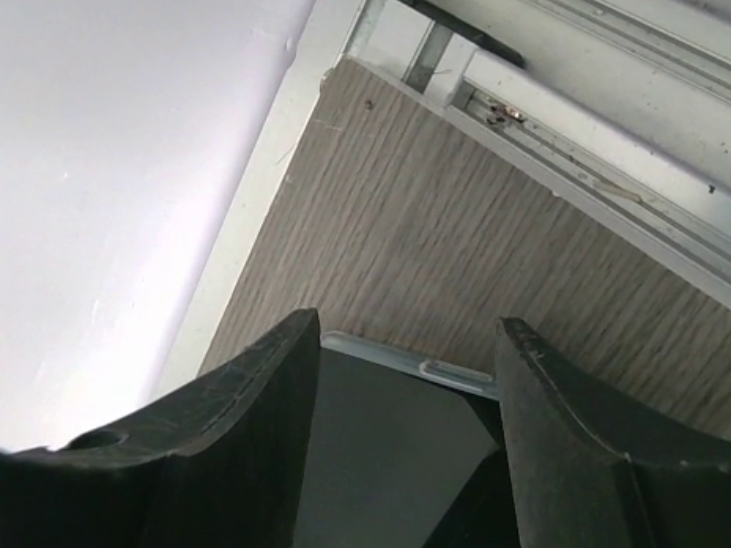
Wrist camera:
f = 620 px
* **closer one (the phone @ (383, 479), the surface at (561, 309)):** The surface at (561, 309).
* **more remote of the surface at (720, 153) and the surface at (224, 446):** The surface at (720, 153).
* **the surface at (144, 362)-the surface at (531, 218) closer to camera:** The surface at (531, 218).
